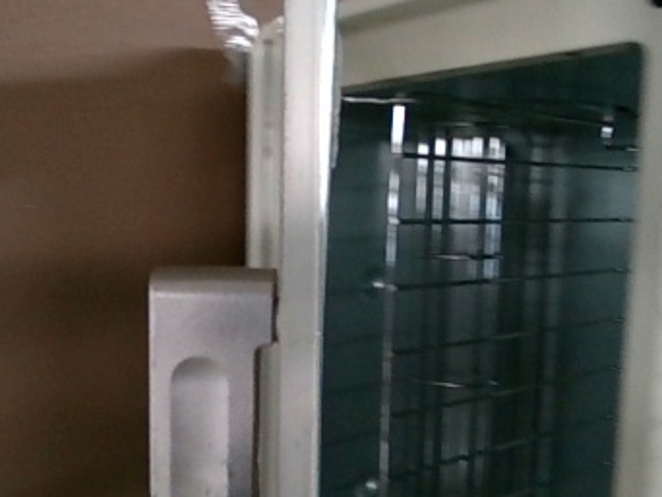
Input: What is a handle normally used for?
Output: gripping to open or close something
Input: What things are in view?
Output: A silver-grey handle, a pale vertical frame edge, a dark compartment with thin metal rods, and a brown surface.
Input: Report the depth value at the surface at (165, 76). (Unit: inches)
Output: 12.3 inches.
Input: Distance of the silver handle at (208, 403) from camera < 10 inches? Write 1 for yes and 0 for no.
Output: 1
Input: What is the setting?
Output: It is a close view of an open appliance or cabinet with a dark interior, beside a plain brown surface.
